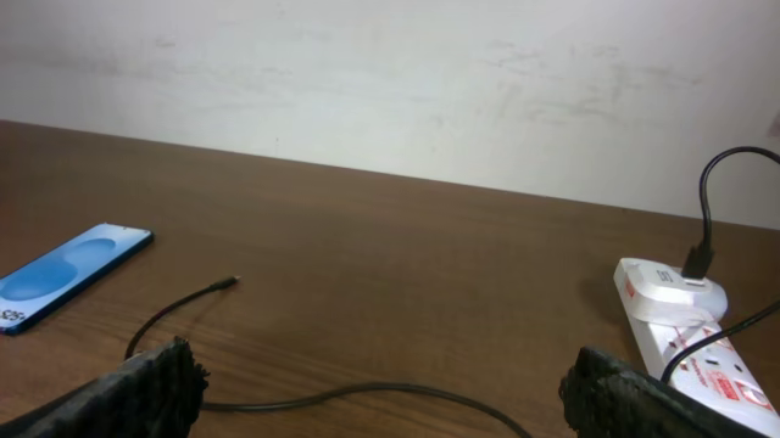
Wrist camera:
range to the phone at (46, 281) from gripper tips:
0.41 metres
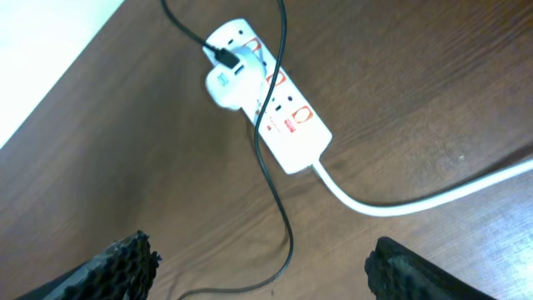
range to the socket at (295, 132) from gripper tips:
0.23 metres
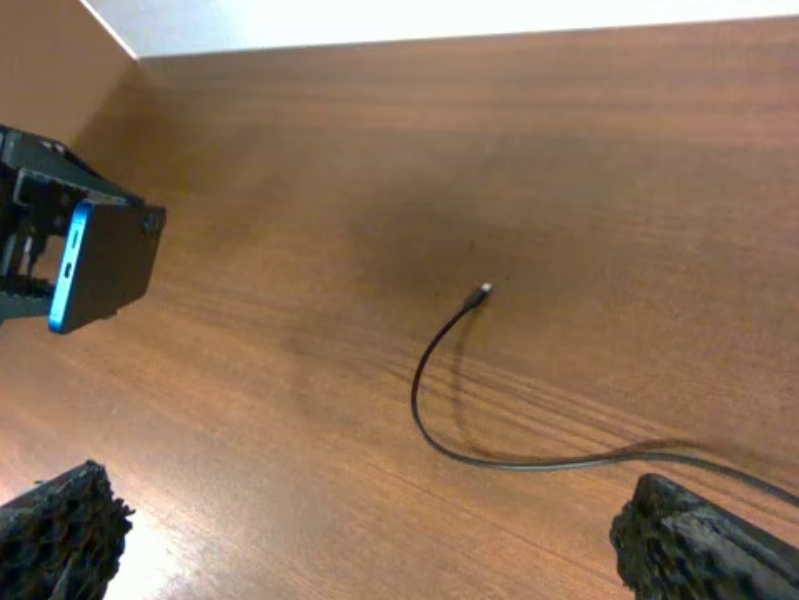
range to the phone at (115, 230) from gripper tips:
0.28 metres
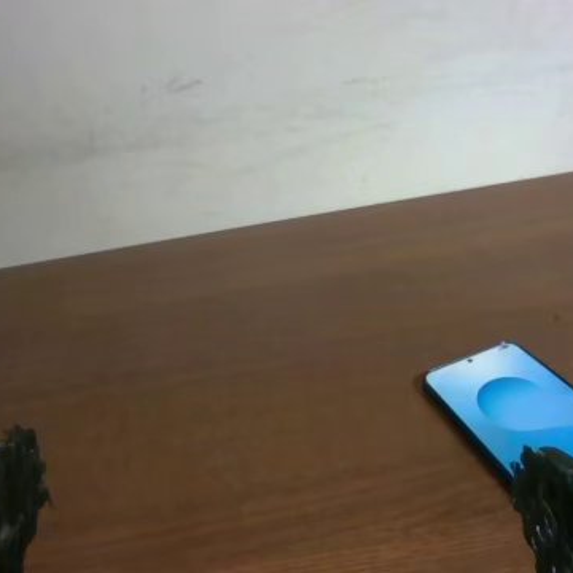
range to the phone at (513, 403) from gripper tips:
0.26 metres
